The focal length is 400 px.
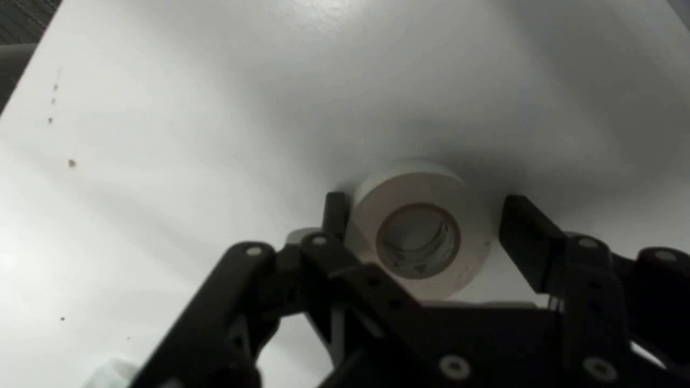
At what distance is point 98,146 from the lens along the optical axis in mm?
154

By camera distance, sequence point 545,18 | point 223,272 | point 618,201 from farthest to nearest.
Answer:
1. point 618,201
2. point 545,18
3. point 223,272

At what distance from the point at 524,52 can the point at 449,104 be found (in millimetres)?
31

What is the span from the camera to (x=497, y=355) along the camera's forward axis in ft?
0.263

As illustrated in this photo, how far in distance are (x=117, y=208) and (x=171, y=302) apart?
1.87 inches

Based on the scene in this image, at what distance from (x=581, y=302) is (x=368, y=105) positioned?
0.094m

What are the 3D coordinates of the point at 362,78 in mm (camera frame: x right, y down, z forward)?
(6, -43, 144)

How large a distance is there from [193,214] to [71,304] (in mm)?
75

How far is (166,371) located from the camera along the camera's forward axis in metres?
0.074

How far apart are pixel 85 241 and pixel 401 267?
0.436ft

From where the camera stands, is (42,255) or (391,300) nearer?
(391,300)

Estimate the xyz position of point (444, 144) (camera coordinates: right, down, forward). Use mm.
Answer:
(38, -20, 152)

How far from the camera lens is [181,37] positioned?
0.459 ft

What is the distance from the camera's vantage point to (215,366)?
0.248ft

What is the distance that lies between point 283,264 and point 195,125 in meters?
0.070

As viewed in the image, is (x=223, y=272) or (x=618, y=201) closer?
(x=223, y=272)

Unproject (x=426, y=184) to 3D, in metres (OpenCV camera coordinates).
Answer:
(0.028, -0.004, 0.137)

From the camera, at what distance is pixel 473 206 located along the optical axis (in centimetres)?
14.1

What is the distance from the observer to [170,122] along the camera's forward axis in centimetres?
15.0

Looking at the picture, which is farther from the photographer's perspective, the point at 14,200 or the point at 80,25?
the point at 14,200

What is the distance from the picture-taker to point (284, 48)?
14.1 cm

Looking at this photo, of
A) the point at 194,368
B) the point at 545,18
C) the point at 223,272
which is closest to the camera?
the point at 194,368

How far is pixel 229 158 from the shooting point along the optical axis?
6.09 inches
